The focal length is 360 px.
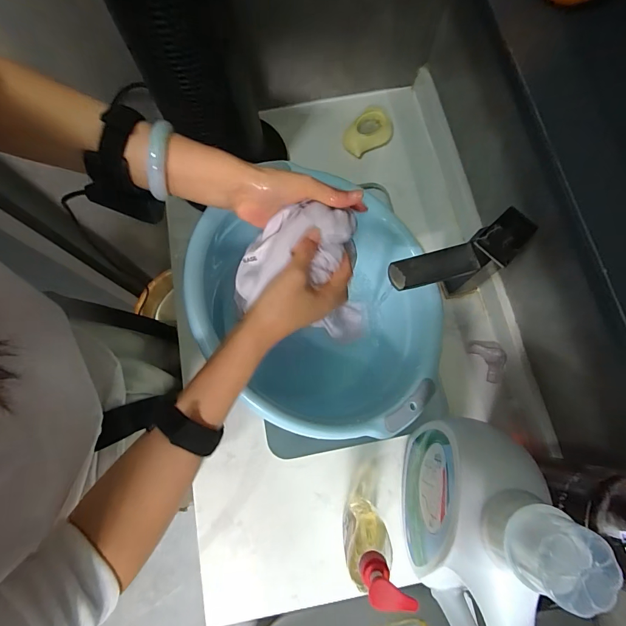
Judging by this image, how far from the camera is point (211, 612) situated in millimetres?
480

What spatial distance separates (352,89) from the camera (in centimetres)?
70.4

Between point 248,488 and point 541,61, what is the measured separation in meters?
0.594

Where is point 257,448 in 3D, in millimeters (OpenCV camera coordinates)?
(-81, 199, 528)

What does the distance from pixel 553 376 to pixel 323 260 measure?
0.364 metres

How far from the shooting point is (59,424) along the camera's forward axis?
0.277 metres

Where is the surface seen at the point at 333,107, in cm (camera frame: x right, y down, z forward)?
(4.0, -39.0, 68.3)

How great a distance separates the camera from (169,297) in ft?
4.055

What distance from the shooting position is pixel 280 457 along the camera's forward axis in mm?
526

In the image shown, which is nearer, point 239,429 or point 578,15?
point 578,15

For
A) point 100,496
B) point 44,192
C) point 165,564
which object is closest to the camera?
point 100,496

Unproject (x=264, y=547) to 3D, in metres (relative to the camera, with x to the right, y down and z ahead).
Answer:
(-0.067, 0.327, 0.502)

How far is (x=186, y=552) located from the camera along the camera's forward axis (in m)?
1.221

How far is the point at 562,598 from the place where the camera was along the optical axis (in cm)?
21.8

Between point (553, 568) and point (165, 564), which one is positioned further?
point (165, 564)

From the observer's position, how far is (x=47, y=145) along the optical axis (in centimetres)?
30.3

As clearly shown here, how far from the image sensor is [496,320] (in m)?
0.568

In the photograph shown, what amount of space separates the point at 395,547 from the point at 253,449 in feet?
0.754

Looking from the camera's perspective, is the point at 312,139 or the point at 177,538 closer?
the point at 312,139

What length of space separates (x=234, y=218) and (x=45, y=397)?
0.313m

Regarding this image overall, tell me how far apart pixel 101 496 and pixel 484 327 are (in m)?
0.532

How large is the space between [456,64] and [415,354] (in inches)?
19.66

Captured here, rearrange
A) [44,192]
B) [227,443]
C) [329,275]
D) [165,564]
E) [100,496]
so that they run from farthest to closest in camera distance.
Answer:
1. [165,564]
2. [44,192]
3. [227,443]
4. [329,275]
5. [100,496]
